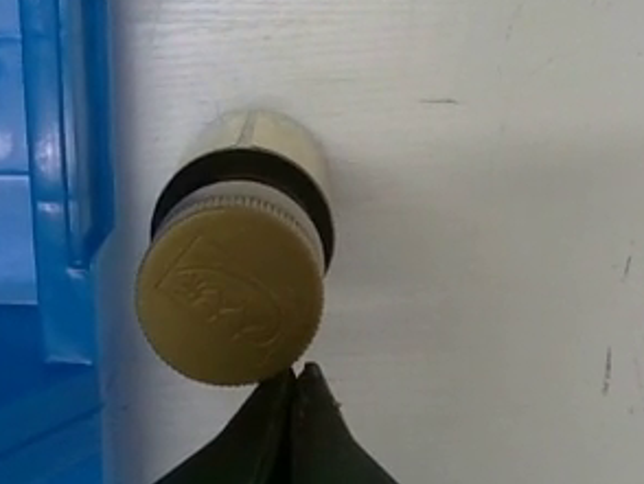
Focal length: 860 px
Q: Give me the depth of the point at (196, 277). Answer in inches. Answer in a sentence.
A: That's 4.8 inches.
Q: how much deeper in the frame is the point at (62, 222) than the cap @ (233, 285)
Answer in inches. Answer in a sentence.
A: The point at (62, 222) is farther by 3.9 inches.
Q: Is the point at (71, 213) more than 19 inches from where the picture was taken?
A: no
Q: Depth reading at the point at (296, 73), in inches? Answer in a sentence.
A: I'd say 10.6 inches.
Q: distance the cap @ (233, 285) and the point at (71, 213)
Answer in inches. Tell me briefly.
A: Close to 4.4 inches.
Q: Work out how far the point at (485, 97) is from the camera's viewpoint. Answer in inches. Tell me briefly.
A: Somewhere near 10.8 inches.
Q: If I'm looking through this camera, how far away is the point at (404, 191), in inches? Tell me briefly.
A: Depth: 10.9 inches.
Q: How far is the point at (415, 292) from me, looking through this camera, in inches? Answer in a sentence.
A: That's 11.2 inches.
